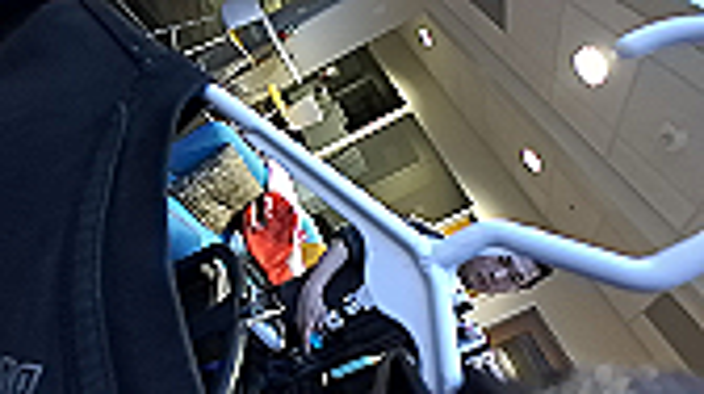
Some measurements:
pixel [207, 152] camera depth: 1.63 meters
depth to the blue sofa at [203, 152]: 1.62 meters
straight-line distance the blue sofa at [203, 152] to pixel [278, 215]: 0.52 meters
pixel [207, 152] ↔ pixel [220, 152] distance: 0.05 meters
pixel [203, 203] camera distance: 1.61 meters
